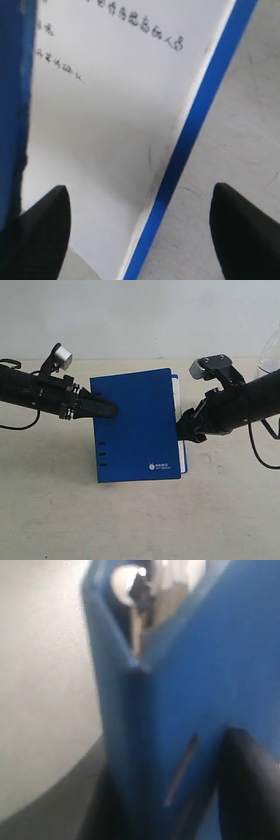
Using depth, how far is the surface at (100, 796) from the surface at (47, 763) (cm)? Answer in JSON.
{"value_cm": 13.3}
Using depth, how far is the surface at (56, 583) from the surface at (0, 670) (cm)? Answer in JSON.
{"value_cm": 8.1}
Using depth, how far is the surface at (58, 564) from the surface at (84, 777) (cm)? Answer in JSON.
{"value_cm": 22.2}
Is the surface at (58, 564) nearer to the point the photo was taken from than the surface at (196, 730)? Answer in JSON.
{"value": false}
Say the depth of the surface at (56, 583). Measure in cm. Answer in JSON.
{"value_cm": 27.3}
